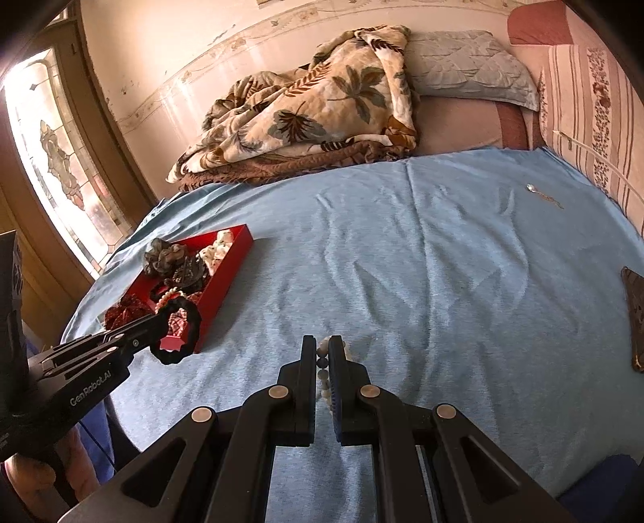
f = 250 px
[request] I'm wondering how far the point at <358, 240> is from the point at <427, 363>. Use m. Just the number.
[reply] 0.203
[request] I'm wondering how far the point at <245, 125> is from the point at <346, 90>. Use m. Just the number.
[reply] 0.311
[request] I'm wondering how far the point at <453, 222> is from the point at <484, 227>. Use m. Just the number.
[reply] 0.047
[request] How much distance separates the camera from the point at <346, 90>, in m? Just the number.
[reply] 0.451
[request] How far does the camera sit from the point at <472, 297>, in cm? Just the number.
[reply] 21.7
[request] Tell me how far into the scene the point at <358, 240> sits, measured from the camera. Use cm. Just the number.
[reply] 34.2
